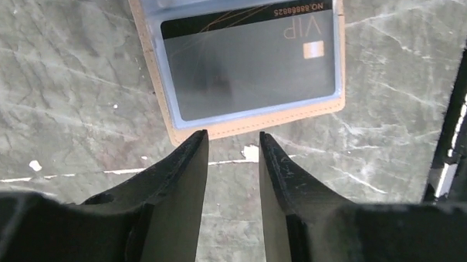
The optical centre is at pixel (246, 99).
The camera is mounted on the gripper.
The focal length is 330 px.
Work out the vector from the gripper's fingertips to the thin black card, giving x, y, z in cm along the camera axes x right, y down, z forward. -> (0.8, -4.0, 2.2)
